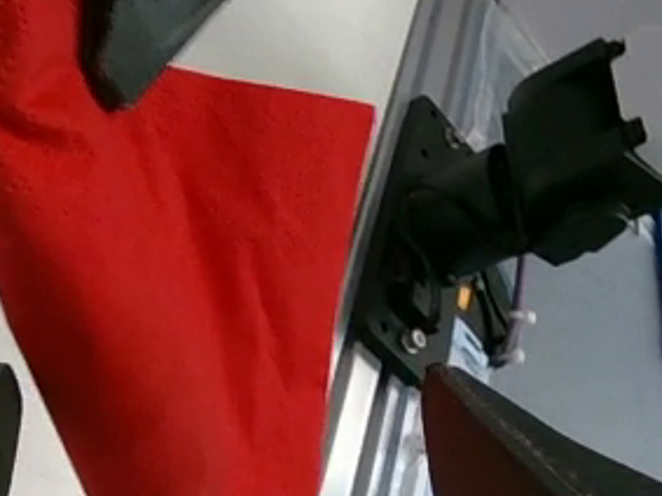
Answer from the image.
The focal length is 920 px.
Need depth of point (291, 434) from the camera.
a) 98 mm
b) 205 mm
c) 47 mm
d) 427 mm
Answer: b
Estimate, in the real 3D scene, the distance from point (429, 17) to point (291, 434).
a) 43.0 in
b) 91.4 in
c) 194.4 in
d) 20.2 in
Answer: d
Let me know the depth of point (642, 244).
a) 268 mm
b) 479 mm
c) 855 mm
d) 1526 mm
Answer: c
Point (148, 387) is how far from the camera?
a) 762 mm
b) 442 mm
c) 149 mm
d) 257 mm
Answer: c
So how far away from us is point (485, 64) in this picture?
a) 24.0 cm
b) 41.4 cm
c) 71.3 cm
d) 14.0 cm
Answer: c
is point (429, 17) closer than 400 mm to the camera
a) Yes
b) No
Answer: b
